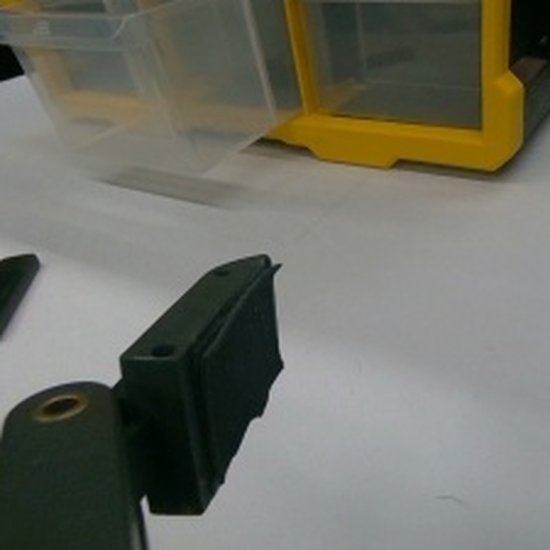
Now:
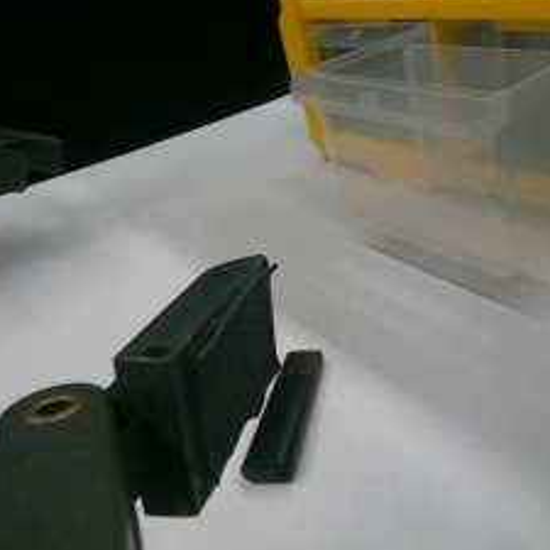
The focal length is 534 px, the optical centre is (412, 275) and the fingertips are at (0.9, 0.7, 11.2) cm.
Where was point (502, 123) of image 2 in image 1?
[145, 40]
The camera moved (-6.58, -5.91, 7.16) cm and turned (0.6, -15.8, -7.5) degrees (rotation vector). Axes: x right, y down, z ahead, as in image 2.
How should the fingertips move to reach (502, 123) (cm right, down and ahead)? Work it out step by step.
Match in image 1: (145, 40)
Lens distortion: small
With the camera's turn undone = (145, 40) rotated by (-0.6, 15.8, 7.5) degrees = (339, 45)
Shift in x = 339 − 502 = -163 px
Pixels from centre = 339 − 412 = -73 px
Depth = (focal length × move right − pixels from centre × move ahead) / shift = (534 × (-6.58) − (-73) × 7.16) / (-163) = (-3513.72 − (-522.68)) / (-163) = -2991.04 / (-163) = 18.3 cm
Right of the camera = (x − centre x) × depth / focal length = (502 − 412) × 18.3 / 534 = 3.1 cm
Down from the camera = (y − centre y) × depth / focal length = (123 − 275) × 18.3 / 534 = -5.2 cm
Offset = (right, down, depth) − fingertips = (3.1, -5.2, 18.3) − (0.9, 0.7, 11.2) = (2.2, -5.9, 7.1) cm
Between the fingers? no
